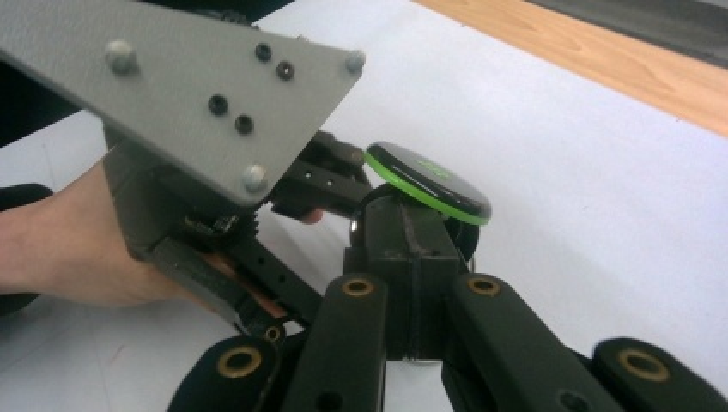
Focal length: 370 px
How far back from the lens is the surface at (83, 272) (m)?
About 0.157 metres
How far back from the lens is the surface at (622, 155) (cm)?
About 23.8 centimetres
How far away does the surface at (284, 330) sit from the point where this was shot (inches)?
About 5.2 inches
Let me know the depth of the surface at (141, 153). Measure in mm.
About 121 millimetres
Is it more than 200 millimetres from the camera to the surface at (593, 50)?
Yes
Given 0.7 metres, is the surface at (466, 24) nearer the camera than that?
Yes
